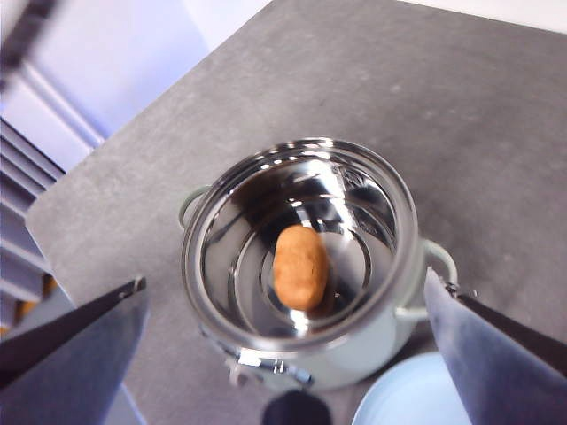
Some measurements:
How far ahead of your fingertips is the orange-brown potato near <300, 266>, counting only the way the gripper faces? 23.6 cm
Does reaching the orange-brown potato near <300, 266> mean moving the hand left or right? right
The gripper must shift which way to line up with the steamer near <190, 257>, left or right? left
